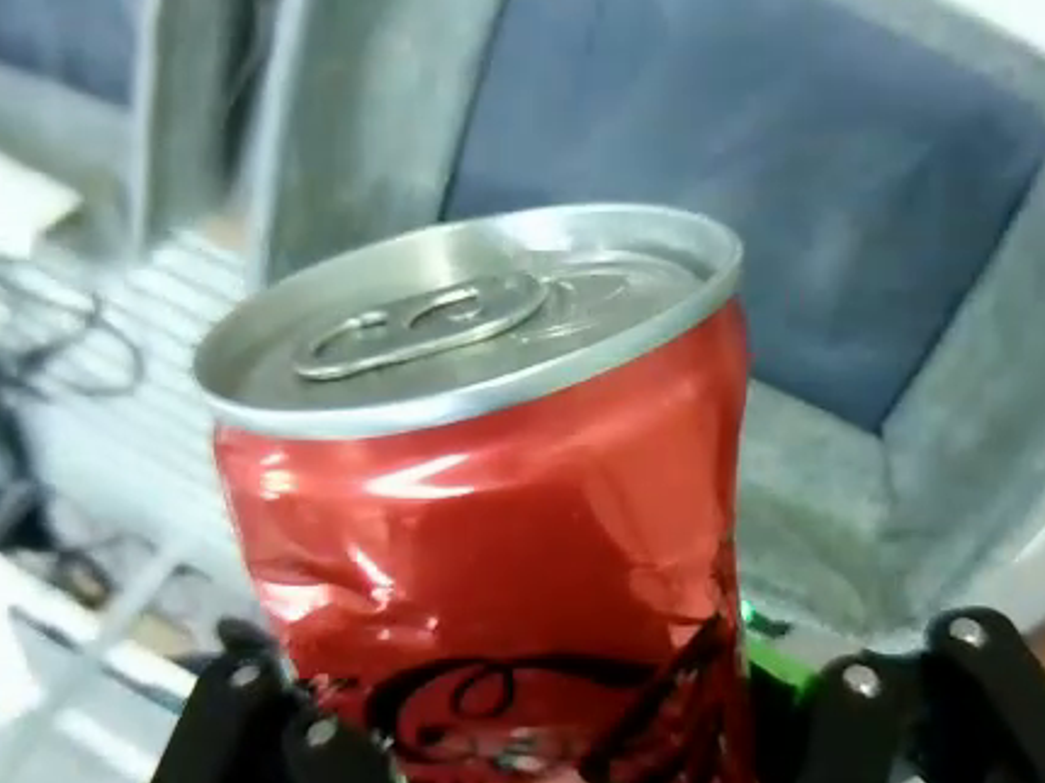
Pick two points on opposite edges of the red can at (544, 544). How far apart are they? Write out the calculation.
Real size ≈ 6.3 cm
Endpoints: (243, 556), (729, 538)
Size in pixels = √((729 − 243)² + (556 − 538)²) = 486 px
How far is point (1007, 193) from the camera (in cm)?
30.8
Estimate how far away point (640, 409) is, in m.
0.101
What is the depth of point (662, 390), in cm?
10.2
